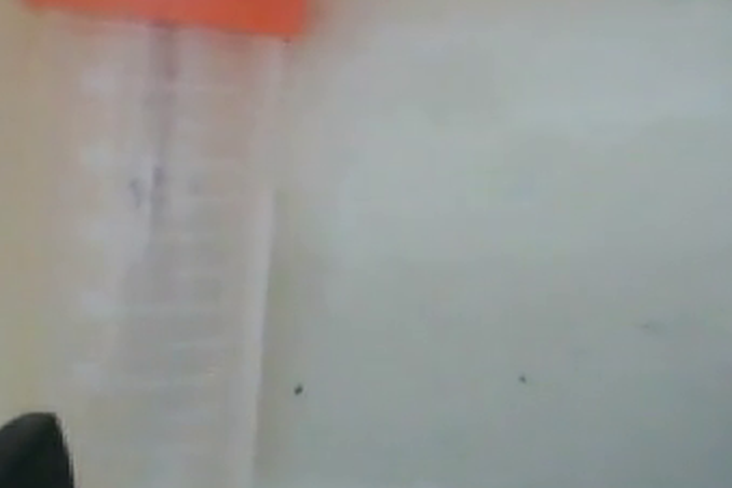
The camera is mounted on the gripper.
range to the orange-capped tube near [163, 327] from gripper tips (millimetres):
47
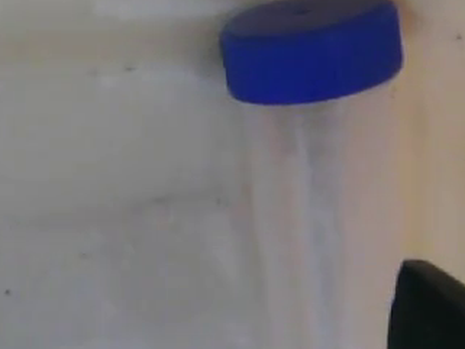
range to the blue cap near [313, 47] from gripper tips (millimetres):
53
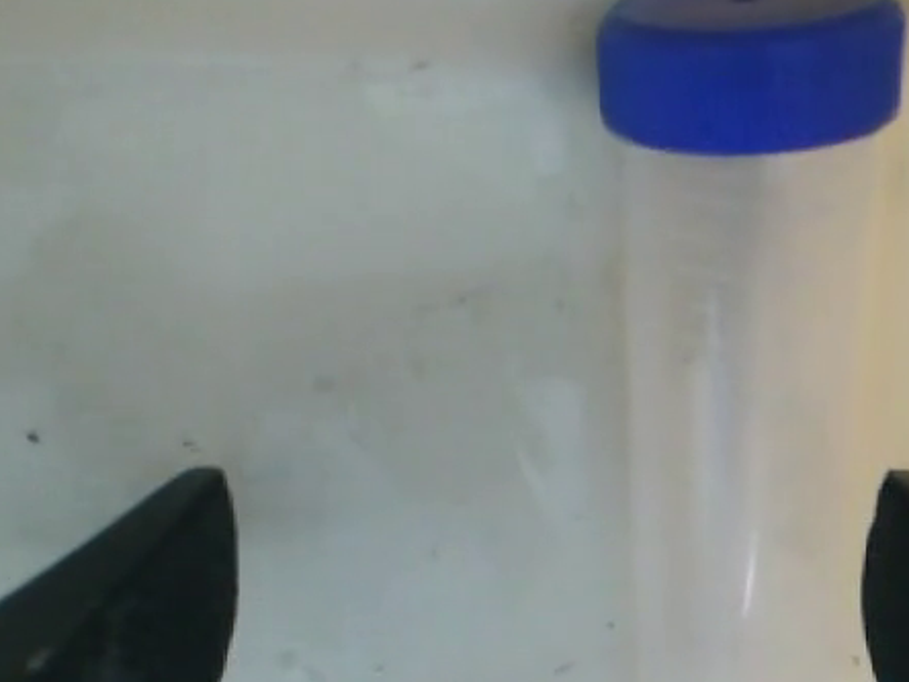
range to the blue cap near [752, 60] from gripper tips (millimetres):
60
